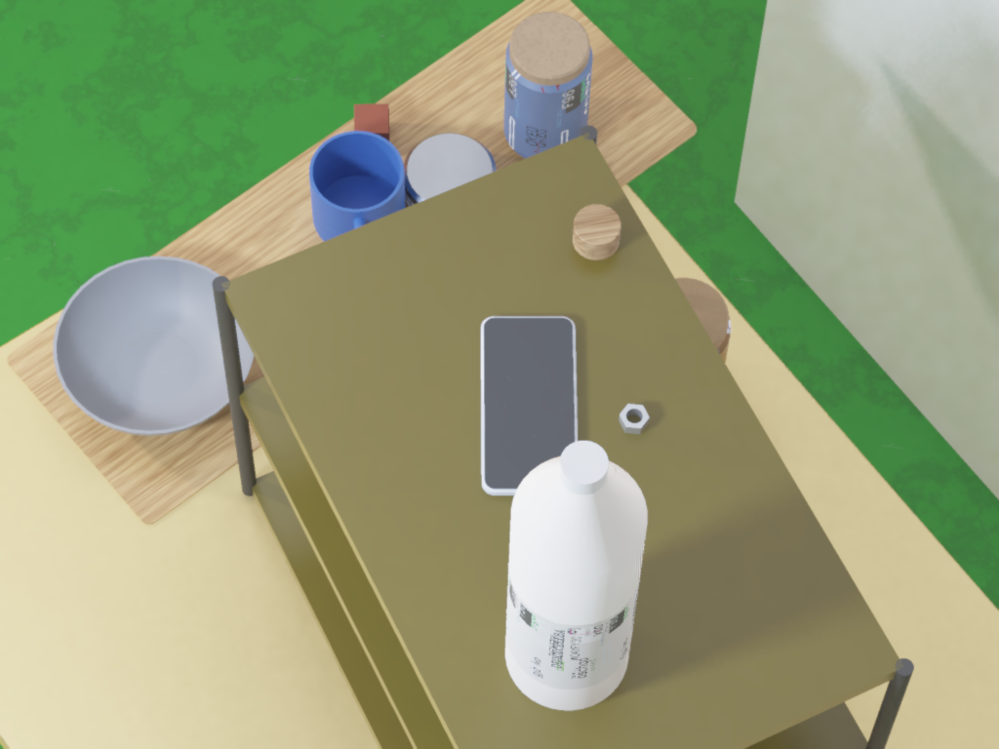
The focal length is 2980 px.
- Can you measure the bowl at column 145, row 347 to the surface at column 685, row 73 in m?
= 1.12
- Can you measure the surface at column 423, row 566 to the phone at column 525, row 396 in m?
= 0.15
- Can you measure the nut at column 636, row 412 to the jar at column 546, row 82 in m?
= 0.50
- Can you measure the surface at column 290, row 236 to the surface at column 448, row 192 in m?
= 0.43
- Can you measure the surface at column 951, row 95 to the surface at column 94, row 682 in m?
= 1.02
